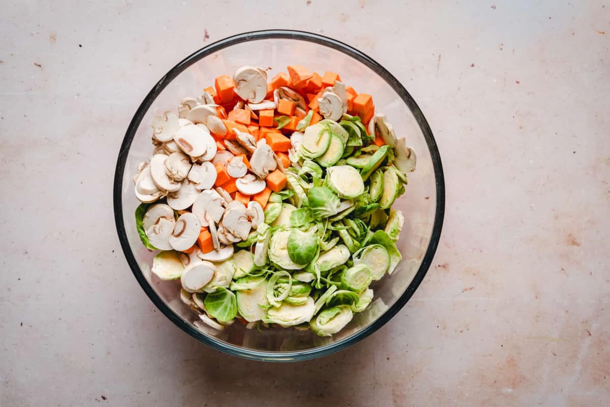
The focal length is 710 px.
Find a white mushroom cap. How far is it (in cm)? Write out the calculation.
Pixel: (192, 139)
Endpoints: (175, 134), (214, 144)
Apparent size = sqrt((214 - 175)^2 + (144 - 134)^2) = 40 px
Physical size: about 3.2 cm
Distance from the camera = focal length * physical size / apparent size = 710 * 3.2 / 40 = 56.8 cm
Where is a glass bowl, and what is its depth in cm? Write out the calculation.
Pixel: (412, 202)
Endpoints: (219, 42), (363, 337)
Apparent size = sqrt((363 - 219)^2 + (337 - 42)^2) = 328 px
Physical size: about 27.5 cm
Distance from the camera = focal length * physical size / apparent size = 710 * 27.5 / 328 = 59.5 cm
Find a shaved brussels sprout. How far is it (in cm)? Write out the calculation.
Pixel: (331, 320)
Endpoints: (311, 330), (351, 310)
Apparent size = sqrt((351 - 311)^2 + (330 - 310)^2) = 45 px
Physical size: about 3.5 cm
Distance from the camera = focal length * physical size / apparent size = 710 * 3.5 / 45 = 55.2 cm
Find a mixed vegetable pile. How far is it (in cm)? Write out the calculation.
Pixel: (273, 199)
Endpoints: (136, 223), (412, 170)
Apparent size = sqrt((412 - 136)^2 + (223 - 170)^2) = 281 px
Physical size: about 22.1 cm
Distance from the camera = focal length * physical size / apparent size = 710 * 22.1 / 281 = 55.8 cm
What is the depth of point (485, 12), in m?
0.66
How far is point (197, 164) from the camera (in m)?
0.56
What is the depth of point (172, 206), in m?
0.56
